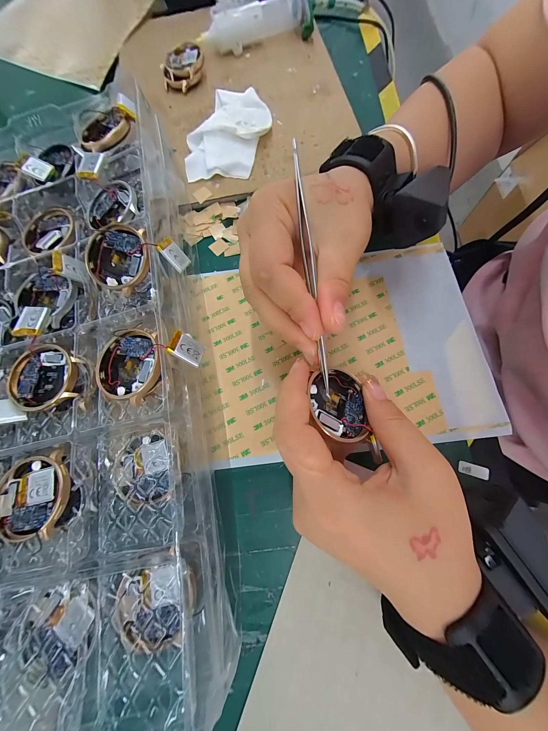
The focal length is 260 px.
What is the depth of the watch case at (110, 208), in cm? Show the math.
Opposite edges: (87, 213), (138, 198)
Actual span ≈ 4.1 cm
Span in the image = √((138 - 87)² + (213 - 198)²) = 53 px
Depth = focal length · actual span / span in the image = 260 · 4.1 / 53 = 20.1 cm
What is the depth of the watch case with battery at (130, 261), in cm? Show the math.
Opposite edges: (85, 260), (190, 260)
Actual span ≈ 7.4 cm
Span in the image = 190 - 85 = 105 px
Depth = focal length · actual span / span in the image = 260 · 7.4 / 105 = 18.3 cm
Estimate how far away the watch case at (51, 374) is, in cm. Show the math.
Opposite edges: (7, 378), (78, 378)
Actual span ≈ 4.8 cm
Span in the image = 78 - 7 = 71 px
Depth = focal length · actual span / span in the image = 260 · 4.8 / 71 = 17.6 cm
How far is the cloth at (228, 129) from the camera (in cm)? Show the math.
Opposite edges: (229, 90), (229, 177)
Actual span ≈ 9.0 cm
Span in the image = 177 - 90 = 87 px
Depth = focal length · actual span / span in the image = 260 · 9.0 / 87 = 26.9 cm
